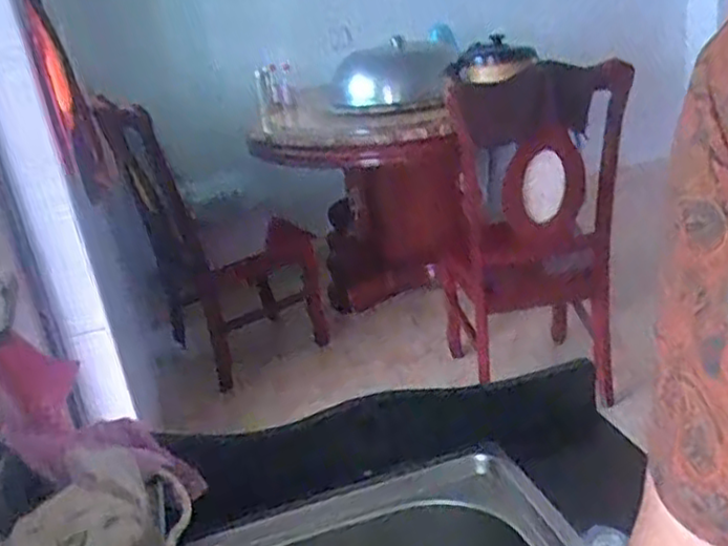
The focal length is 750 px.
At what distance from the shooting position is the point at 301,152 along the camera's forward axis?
2341 millimetres

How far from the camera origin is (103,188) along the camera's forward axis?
198.5 cm

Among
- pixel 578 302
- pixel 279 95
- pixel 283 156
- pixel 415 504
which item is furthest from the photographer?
pixel 279 95

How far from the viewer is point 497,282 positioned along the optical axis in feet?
6.327

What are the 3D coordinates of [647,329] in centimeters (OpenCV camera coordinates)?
(82.0, 16.2, 215.5)

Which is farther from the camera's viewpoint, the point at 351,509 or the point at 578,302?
the point at 578,302

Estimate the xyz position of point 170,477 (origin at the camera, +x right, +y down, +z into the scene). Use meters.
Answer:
(-0.169, 0.178, 0.652)

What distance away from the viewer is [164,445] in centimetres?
68.8

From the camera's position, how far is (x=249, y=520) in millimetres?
717

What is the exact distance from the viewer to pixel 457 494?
2.374 ft

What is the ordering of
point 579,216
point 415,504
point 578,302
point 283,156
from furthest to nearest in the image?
point 283,156
point 578,302
point 579,216
point 415,504

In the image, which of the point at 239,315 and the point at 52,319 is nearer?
the point at 52,319

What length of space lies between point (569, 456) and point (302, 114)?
6.559 ft

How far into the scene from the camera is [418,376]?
7.933 feet

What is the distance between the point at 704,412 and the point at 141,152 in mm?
2074

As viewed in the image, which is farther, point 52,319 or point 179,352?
point 179,352

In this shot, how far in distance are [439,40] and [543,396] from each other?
76.36 inches

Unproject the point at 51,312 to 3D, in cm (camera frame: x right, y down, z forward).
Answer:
(-78.5, 9.9, 187.5)

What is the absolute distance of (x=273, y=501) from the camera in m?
0.727

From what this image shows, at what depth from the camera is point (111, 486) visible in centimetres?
56.0

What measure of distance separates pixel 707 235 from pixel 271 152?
1.992 m

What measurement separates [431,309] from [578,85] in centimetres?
113.7

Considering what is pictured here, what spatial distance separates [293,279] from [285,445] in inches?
76.97
